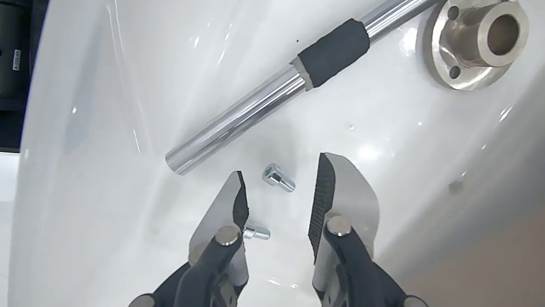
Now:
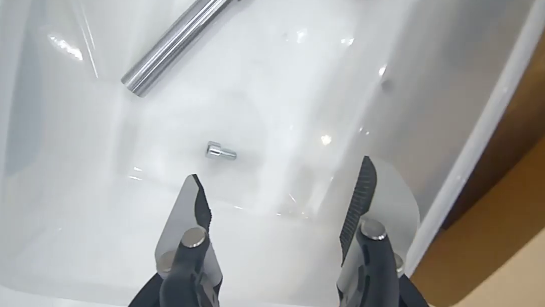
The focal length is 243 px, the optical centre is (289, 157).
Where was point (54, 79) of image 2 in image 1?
[97, 147]
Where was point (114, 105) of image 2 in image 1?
[155, 180]
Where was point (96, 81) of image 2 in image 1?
[139, 155]
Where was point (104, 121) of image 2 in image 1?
[143, 193]
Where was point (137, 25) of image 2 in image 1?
[188, 104]
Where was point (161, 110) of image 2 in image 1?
[201, 190]
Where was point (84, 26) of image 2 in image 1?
[131, 99]
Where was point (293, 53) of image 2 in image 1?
[355, 147]
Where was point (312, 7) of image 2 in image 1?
[389, 100]
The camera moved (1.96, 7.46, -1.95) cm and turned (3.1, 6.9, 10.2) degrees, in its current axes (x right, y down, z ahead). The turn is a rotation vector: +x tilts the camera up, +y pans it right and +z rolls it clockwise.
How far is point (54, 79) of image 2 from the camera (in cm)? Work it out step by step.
In image 1: (97, 147)
Lens distortion: too large to triangulate
Estimated depth ≈ 14.9 cm
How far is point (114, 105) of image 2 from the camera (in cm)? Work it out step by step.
In image 1: (155, 180)
Lens distortion: small
With the camera's turn undone = (155, 180) rotated by (-3.1, -6.9, -10.2) degrees = (121, 224)
Shift in y = 224 − 105 = 119 px
Pixels from centre = 224 − 157 = 67 px
Depth = (focal length × move down − pixels from centre × move ahead) ÷ shift = (243 × 7.46 − 67 × (-1.95)) ÷ 119 = (1812.78 − (-130.65)) ÷ 119 = 1943.43 ÷ 119 = 16.3 cm
